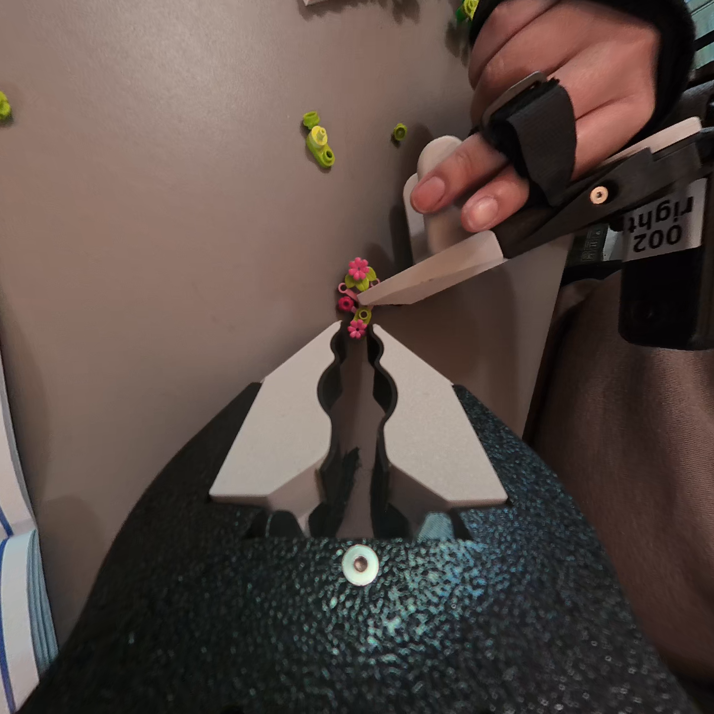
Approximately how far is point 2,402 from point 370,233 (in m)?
0.16

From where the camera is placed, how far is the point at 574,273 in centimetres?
36.9

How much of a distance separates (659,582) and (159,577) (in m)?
0.27

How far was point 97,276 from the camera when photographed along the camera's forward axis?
0.10m

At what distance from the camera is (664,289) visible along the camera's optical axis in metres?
0.15

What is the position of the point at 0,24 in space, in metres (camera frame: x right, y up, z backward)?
(-0.103, 0.096, -0.086)

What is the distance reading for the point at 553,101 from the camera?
0.10 metres

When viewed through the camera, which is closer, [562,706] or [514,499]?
[562,706]

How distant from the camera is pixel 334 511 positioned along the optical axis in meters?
0.16

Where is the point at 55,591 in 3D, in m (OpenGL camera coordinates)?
(-0.099, -0.077, -0.099)

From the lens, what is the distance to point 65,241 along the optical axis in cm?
9.6

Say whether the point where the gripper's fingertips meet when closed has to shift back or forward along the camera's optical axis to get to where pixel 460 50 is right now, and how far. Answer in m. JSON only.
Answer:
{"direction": "forward", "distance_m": 0.042}

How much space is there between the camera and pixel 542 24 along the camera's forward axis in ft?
0.38

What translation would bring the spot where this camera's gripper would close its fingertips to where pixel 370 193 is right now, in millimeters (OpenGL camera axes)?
(7, 73, -9)

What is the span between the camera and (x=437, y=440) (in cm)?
7.7

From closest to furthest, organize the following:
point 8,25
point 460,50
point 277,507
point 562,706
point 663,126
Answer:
point 562,706, point 277,507, point 8,25, point 663,126, point 460,50

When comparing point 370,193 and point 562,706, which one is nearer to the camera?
point 562,706

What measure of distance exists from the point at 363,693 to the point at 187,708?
0.02 meters

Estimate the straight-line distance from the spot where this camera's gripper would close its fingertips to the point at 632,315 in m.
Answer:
0.16

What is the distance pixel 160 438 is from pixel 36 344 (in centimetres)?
4.8

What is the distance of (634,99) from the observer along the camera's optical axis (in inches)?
4.56

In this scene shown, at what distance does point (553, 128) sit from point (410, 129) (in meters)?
0.10

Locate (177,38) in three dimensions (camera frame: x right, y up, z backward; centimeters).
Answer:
(-6.6, 11.7, -11.0)

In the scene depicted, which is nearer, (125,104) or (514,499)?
(514,499)

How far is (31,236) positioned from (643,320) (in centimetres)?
26.9

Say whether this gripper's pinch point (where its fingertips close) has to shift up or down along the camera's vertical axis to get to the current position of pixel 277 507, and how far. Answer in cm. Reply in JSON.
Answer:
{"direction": "down", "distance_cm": 4.7}

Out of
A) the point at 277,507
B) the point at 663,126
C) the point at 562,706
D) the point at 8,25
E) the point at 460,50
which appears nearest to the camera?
the point at 562,706
